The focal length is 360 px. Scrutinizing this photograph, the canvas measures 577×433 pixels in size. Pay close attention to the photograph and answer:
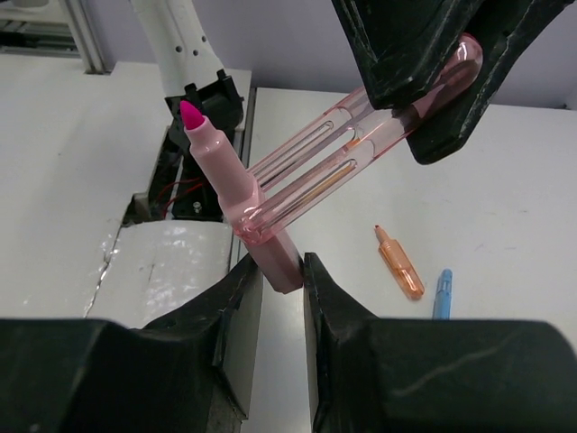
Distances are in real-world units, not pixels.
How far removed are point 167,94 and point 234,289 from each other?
39.1 centimetres

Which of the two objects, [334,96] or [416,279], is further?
[334,96]

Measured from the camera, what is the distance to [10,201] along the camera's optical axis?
18.97 inches

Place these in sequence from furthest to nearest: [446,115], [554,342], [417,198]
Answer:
[417,198] > [446,115] > [554,342]

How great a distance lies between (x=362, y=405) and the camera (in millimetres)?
45

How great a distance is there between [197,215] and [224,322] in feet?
1.376

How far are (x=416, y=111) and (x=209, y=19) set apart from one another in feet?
2.224

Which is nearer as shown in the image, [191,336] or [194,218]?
[191,336]

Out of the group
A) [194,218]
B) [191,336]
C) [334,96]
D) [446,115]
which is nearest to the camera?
[191,336]

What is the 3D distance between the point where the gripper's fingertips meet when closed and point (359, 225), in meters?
0.365

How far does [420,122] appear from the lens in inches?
3.74

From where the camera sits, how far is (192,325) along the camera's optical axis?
0.073m

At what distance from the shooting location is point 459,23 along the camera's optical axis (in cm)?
8.7

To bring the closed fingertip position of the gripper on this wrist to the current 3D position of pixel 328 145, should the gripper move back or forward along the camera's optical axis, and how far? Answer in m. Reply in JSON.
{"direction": "back", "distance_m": 0.043}

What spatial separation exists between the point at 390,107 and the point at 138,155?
549 millimetres

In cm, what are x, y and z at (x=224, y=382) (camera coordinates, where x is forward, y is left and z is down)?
(8.3, 1.7, 3.9)

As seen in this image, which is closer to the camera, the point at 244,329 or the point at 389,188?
the point at 244,329

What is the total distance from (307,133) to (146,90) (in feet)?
2.154

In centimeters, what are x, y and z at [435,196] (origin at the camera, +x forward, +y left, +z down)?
(55.2, -21.7, -2.8)

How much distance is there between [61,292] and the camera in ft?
1.339

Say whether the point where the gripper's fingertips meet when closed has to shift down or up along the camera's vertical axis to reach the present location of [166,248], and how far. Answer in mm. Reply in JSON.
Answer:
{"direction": "down", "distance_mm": 25}

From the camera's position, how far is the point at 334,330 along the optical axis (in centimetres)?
6.8

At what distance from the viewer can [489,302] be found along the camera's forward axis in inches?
17.33

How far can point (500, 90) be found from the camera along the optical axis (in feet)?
2.568

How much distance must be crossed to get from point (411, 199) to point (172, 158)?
378 mm

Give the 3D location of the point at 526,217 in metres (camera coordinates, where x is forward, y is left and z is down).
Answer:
(0.539, -0.353, 0.006)

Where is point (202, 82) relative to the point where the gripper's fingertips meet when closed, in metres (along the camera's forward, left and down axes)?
(0.262, 0.104, -0.172)
